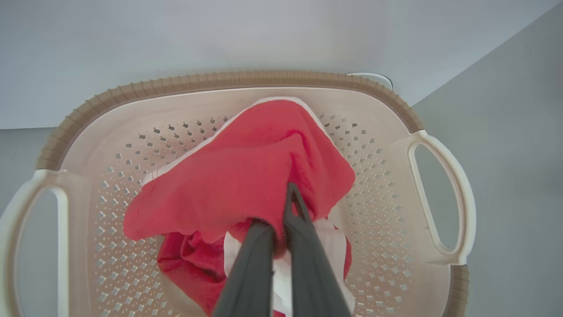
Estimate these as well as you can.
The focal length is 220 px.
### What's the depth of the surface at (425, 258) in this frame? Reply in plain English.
Maybe 17.9 cm.

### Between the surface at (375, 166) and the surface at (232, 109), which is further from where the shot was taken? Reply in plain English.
I think the surface at (375, 166).

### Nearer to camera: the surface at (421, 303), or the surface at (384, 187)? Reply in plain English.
The surface at (421, 303).

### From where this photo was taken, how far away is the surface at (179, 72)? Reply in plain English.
Roughly 16.6 cm.

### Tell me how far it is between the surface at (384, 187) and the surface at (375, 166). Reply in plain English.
About 2.3 cm.

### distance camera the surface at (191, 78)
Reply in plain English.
The depth is 16.8 cm.

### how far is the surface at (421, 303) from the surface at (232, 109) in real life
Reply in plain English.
It comes to 22.7 cm.

